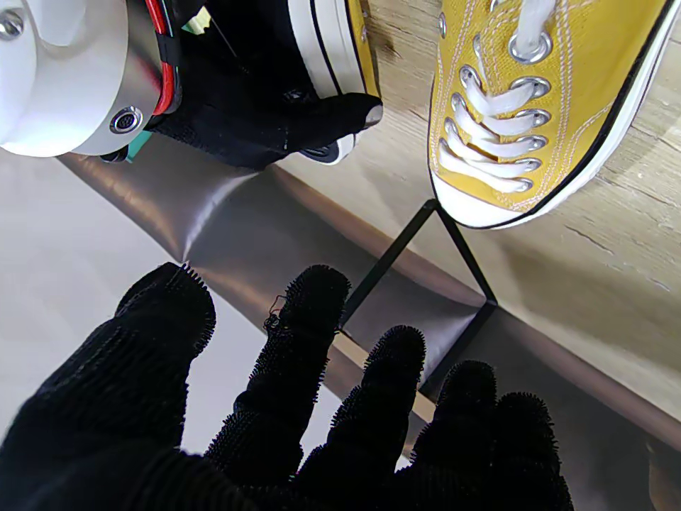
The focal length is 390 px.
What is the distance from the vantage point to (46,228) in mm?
632

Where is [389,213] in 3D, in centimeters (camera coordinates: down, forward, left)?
(-5.0, 48.1, -5.8)

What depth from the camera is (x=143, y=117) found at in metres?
0.15

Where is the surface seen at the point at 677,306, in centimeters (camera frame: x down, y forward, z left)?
(3.5, 27.3, -22.5)

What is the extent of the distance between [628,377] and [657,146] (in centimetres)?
31.4

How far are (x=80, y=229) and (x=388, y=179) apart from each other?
54.1cm

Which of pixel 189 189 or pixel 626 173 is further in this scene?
pixel 189 189

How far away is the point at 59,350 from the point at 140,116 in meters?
0.57

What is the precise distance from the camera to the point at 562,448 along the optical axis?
432mm

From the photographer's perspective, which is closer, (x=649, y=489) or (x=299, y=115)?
(x=299, y=115)

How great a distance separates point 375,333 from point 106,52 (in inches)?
17.50

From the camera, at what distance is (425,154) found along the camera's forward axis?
1.041 ft

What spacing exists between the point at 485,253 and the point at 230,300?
362 mm

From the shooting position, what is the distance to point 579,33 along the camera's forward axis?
0.362ft

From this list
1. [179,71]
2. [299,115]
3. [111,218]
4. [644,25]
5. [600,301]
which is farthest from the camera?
[111,218]

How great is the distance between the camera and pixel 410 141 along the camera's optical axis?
1.036ft

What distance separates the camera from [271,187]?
621 millimetres

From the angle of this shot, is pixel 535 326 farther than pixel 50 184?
No

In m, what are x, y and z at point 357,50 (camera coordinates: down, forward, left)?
(-0.112, 0.218, -0.009)

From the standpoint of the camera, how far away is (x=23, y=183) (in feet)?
2.17

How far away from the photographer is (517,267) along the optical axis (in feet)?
1.24

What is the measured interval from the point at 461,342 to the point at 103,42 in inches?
18.44

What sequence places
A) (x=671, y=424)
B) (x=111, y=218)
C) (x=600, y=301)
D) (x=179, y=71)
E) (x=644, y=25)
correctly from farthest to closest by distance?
(x=111, y=218) > (x=671, y=424) > (x=600, y=301) > (x=179, y=71) > (x=644, y=25)
